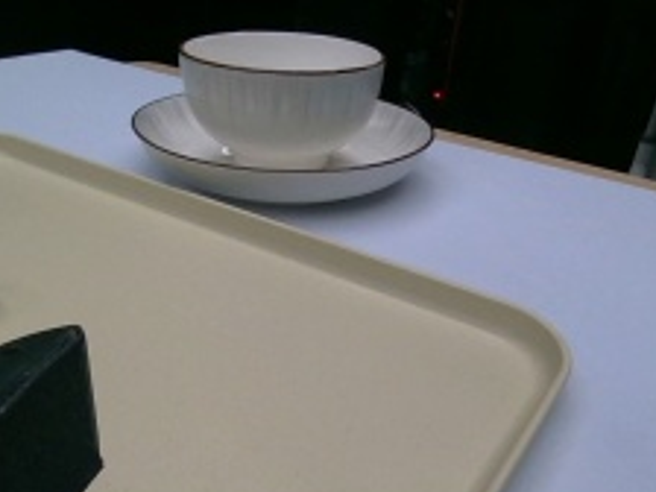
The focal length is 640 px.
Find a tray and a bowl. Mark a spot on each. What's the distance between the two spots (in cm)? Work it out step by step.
Tray: pixel (326, 390), depth ≈ 21.6 cm
Bowl: pixel (279, 86), depth ≈ 31.3 cm
Offset across the image ≈ 14.2 cm
Depth offset = 31.3 − 21.6 = 9.7 cm
Total distance = √(offset across the image² + depth offset²) = √(14.2² + 9.7²) = 17.2 cm
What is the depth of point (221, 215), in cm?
30.7
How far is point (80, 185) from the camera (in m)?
0.35
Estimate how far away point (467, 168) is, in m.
0.42
